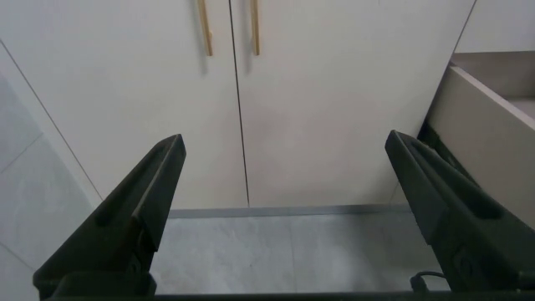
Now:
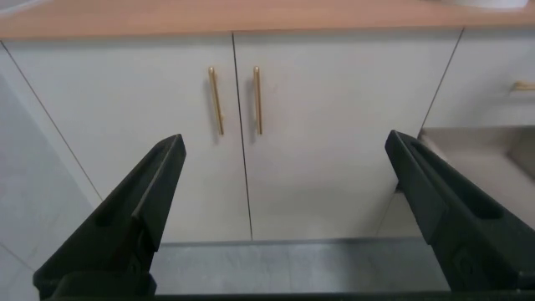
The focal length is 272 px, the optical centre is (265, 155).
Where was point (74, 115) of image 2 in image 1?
[29, 31]
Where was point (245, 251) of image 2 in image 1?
[242, 222]
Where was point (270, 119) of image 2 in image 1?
[269, 36]
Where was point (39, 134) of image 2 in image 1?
out of view
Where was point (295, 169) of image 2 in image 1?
[299, 109]
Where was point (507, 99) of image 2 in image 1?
out of view
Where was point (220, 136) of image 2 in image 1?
[208, 59]
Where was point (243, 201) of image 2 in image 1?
[238, 155]
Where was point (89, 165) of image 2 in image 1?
[54, 103]
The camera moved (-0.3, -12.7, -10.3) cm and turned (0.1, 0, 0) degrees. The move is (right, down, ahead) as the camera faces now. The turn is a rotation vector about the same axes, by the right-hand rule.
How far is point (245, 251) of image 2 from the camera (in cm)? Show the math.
Match in image 1: (242, 222)
Lens distortion: small
Corrected for the turn = (242, 222) rotated by (-0.1, 0, 0) degrees = (242, 223)
Shift in y = 223 - 251 = -28 px
Pixels from centre = 223 - 155 = 68 px
Depth = (focal length · move down - pixels from centre · move ahead) / shift = (272 · (-12.7) - 68 · (-10.3)) / (-28) = (-3454.4 - (-700.4)) / (-28) = -2754 / (-28) = 98.4 cm
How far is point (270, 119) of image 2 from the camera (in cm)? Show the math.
Match in image 1: (269, 36)
Lens distortion: small
Corrected for the turn = (269, 36) rotated by (-0.1, 0, 0) degrees = (269, 37)
Shift in y = 37 - 119 = -82 px
Pixels from centre = 37 - 155 = -118 px
Depth = (focal length · move down - pixels from centre · move ahead) / shift = (272 · (-12.7) - (-118) · (-10.3)) / (-82) = (-3454.4 - 1215.4) / (-82) = -4669.8 / (-82) = 56.9 cm
